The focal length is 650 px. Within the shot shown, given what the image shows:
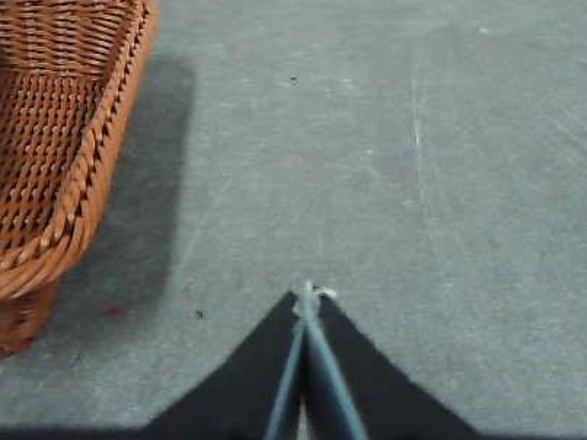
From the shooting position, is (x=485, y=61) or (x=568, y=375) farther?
(x=485, y=61)

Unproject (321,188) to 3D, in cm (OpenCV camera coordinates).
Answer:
(1.6, -1.8, 37.3)

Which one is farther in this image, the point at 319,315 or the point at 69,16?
the point at 69,16

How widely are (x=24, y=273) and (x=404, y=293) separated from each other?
0.17m

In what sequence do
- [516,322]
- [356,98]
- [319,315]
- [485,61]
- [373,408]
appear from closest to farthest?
1. [373,408]
2. [319,315]
3. [516,322]
4. [356,98]
5. [485,61]

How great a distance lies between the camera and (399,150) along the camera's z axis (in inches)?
16.20

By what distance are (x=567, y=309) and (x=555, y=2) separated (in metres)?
0.49

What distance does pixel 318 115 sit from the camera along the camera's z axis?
0.44 m

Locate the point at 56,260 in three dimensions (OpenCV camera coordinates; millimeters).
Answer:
(-79, 13, 224)

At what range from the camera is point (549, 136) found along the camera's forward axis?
43.8 cm

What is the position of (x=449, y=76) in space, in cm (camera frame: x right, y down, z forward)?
(12.2, -11.3, 50.6)

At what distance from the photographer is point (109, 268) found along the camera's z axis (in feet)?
1.01

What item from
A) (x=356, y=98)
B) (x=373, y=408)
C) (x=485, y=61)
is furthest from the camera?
(x=485, y=61)

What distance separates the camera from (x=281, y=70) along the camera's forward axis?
49.2cm

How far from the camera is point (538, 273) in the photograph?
326 millimetres

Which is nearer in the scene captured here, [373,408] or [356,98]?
[373,408]

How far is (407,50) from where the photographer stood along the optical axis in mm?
542

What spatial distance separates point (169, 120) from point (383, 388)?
0.35 metres

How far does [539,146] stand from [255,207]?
0.658 ft

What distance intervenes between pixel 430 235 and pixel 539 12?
41.8 cm

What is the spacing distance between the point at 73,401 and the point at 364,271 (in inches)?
5.54

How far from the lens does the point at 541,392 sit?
10.58 inches

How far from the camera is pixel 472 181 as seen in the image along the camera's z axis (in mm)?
389
